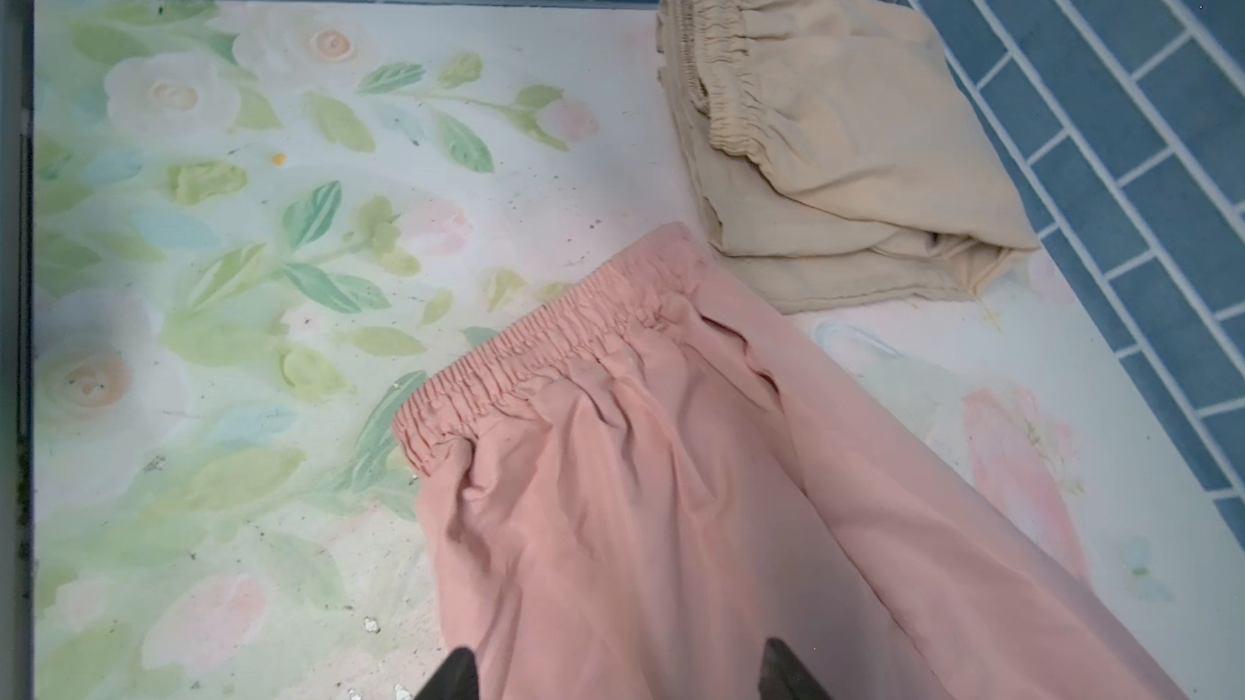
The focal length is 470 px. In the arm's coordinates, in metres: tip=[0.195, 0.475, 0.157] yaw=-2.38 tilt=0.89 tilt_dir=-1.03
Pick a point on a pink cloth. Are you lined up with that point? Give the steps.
Pink cloth: pixel (690, 527)
Going straight down, the gripper lands at: (532, 633)
Error right in the picture ≈ 0.067 m
Error up in the picture ≈ 0.041 m
Picture right, in the arm's axes = (cos(yaw), sin(yaw)) = (cos(-2.38), sin(-2.38)) = (-0.724, -0.690)
Picture up, in the arm's axes = (-sin(yaw), cos(yaw)) = (0.690, -0.724)
Move = error right · picture right + error up · picture up = 0.067 · (-0.724, -0.690) + 0.041 · (0.690, -0.724) = (-0.020, -0.076) m
Target = tip + move = (0.195, 0.475) + (-0.020, -0.076) = (0.175, 0.399) m
Length of the move = √((-0.020)² + (-0.076)²) = 0.079 m
Lined up (within 0.02 m)? 0.079 ≥ 0.02, so no
